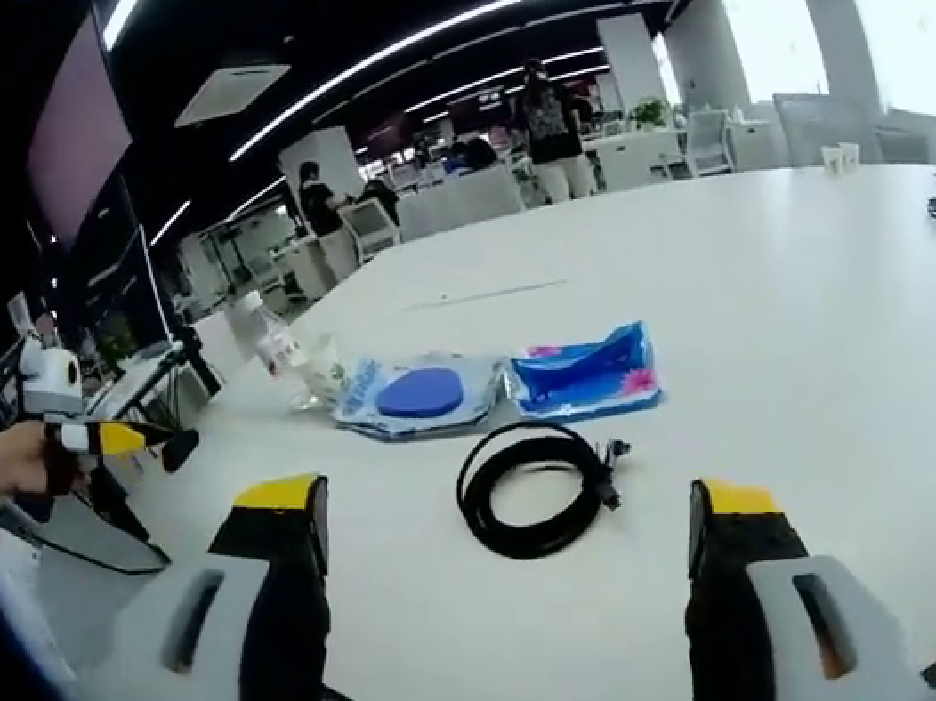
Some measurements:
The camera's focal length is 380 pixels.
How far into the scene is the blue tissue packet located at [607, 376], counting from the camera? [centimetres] 33.9 centimetres.
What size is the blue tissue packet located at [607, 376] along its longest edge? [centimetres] 13.4 centimetres.
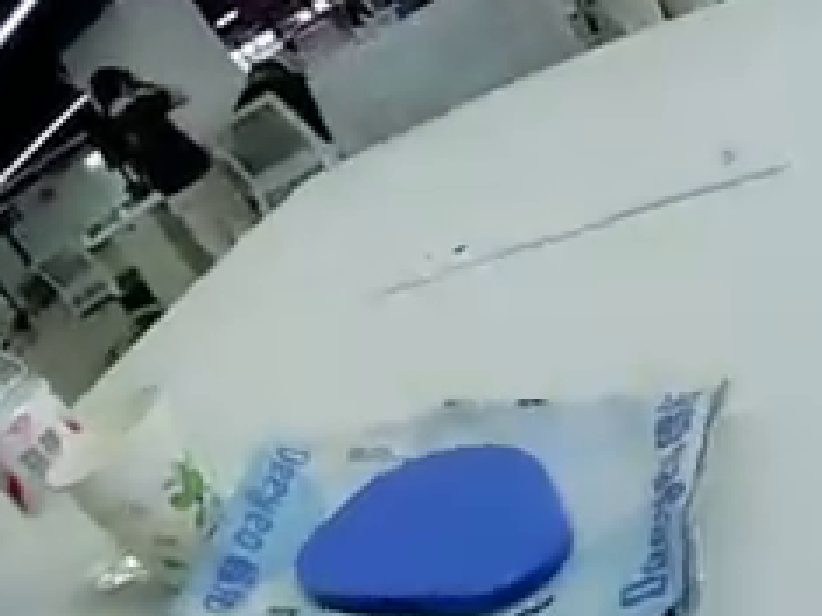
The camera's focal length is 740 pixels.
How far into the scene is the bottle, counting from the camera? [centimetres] 35.3 centimetres.
